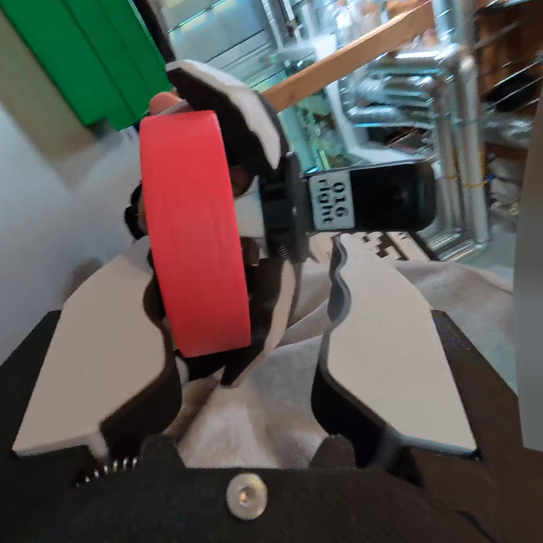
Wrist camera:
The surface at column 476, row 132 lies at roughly 98 inches from the camera.
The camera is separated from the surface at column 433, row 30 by 113 inches.
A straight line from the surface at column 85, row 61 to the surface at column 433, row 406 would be 15 inches long.
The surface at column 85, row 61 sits 12 inches from the camera.
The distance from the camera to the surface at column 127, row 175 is 16 inches.
